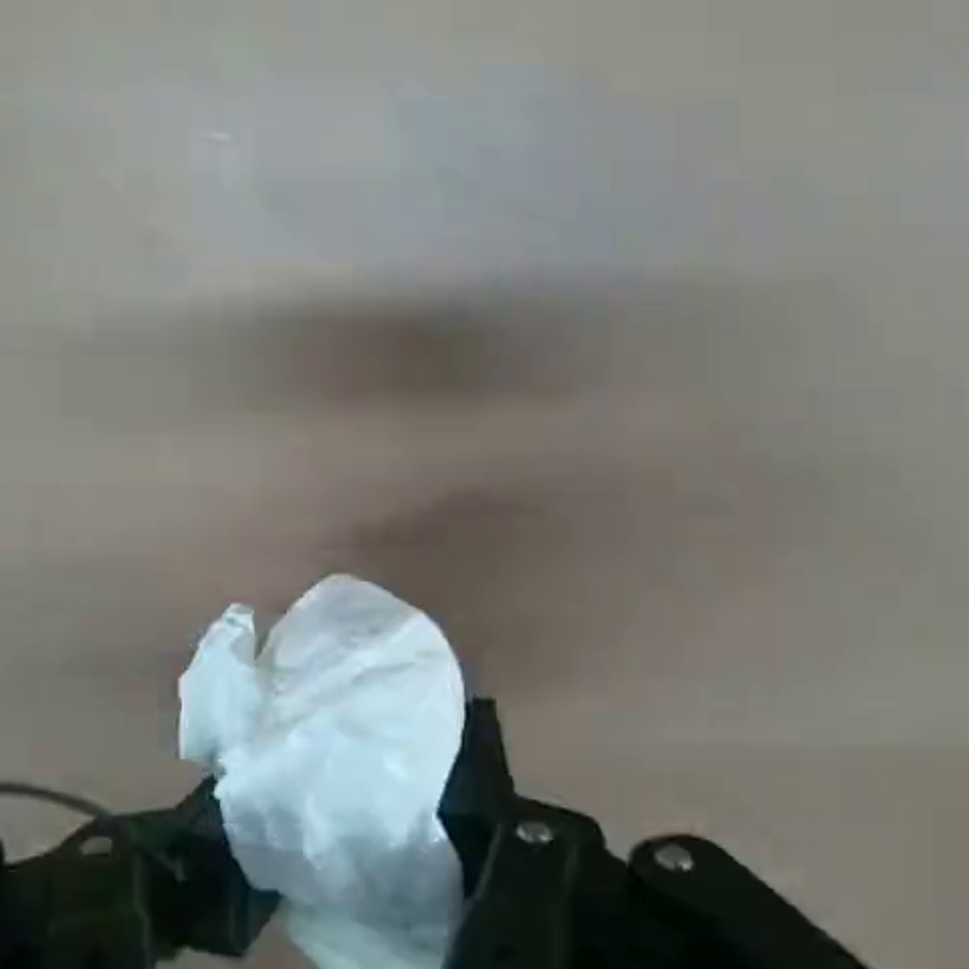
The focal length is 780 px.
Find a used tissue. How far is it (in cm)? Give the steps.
Location: (328, 727)
Edge pixels: (214, 772), (449, 772)
Apparent size = 449 - 214 = 235 px
Real size ≈ 3.5 cm
Distance = focal length * real size / apparent size = 780 * 3.5 / 235 = 11.6 cm
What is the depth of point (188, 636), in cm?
22.5
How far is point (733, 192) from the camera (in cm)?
19.8
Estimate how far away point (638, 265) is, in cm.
20.1
